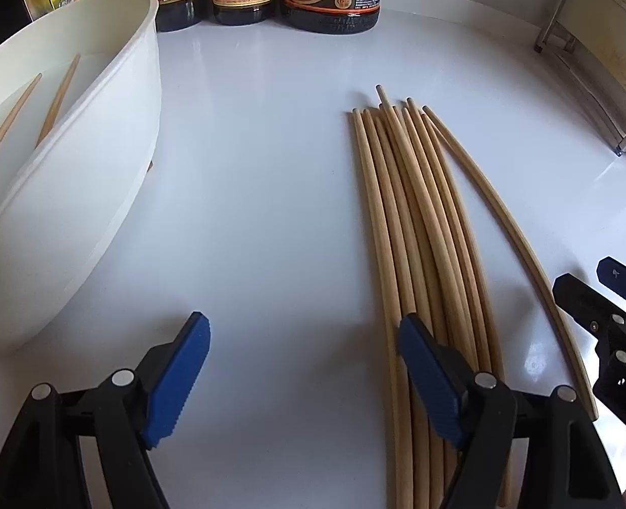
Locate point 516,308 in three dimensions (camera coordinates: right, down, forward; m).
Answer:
(0.108, 0.030, 0.138)

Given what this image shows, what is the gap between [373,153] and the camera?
0.17 metres

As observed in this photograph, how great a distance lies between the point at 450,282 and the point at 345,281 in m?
0.05

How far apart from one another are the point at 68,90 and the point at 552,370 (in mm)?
373

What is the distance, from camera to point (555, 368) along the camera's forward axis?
0.407 feet

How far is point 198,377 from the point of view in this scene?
116 mm

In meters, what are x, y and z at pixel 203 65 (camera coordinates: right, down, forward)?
(-0.088, -0.151, 0.204)

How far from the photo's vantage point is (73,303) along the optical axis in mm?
121

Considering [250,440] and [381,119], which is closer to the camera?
[250,440]

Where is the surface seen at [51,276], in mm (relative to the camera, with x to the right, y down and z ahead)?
(-102, 11, 89)

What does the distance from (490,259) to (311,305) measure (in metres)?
0.10

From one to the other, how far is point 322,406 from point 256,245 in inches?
3.08

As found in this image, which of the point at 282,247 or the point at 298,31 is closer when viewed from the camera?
the point at 282,247

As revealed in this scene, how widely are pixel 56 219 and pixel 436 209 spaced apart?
0.17m

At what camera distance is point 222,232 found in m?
0.14

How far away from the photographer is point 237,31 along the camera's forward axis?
233 mm

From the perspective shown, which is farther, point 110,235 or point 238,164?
point 238,164

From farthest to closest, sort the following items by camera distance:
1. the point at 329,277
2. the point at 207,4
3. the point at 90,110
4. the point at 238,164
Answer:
1. the point at 207,4
2. the point at 238,164
3. the point at 329,277
4. the point at 90,110

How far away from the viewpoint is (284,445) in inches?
4.23

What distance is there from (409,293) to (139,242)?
0.13 m

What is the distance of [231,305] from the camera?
0.427 ft

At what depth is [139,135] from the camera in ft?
0.39

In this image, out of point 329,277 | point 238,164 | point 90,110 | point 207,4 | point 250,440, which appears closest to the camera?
point 90,110
